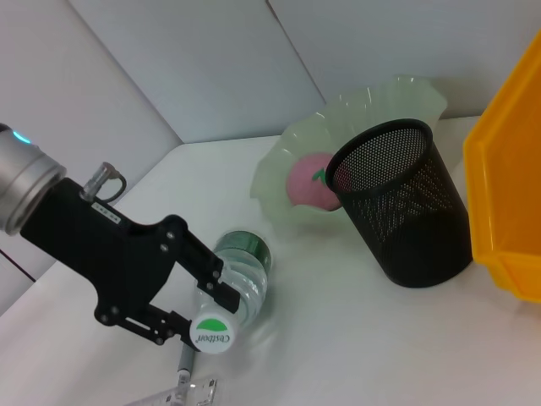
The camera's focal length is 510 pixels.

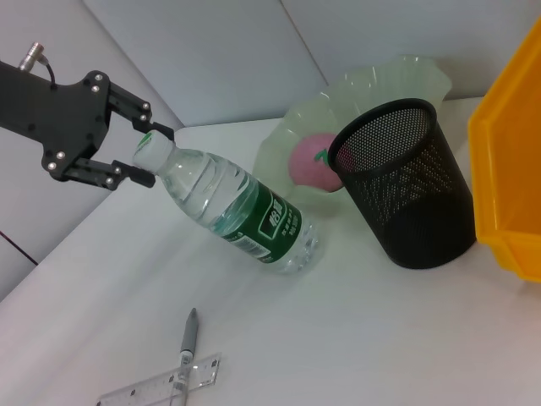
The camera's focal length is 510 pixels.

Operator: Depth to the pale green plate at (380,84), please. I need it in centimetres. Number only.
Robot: 56.9
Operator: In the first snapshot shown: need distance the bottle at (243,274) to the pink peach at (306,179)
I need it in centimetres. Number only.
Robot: 13.6
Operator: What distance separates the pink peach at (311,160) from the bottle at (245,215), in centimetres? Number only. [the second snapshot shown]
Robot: 12.1
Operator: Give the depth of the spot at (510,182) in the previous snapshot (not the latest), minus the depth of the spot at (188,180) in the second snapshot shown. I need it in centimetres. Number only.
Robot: -9.8
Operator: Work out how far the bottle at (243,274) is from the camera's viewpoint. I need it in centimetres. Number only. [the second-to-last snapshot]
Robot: 42.2
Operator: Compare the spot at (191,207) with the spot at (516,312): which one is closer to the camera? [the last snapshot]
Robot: spot at (516,312)
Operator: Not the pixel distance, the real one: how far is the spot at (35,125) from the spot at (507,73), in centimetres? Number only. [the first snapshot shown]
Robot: 71.3
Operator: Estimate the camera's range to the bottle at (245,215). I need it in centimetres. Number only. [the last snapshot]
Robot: 41.9
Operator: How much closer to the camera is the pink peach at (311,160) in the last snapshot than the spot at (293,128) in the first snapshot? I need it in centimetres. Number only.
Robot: 9.9
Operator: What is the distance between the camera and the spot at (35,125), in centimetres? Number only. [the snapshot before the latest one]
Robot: 84.7
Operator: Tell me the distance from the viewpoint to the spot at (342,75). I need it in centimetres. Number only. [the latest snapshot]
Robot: 59.9
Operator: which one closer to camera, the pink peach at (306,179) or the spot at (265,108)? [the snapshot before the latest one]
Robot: pink peach at (306,179)
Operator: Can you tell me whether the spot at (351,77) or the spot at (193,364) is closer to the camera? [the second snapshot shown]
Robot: spot at (193,364)
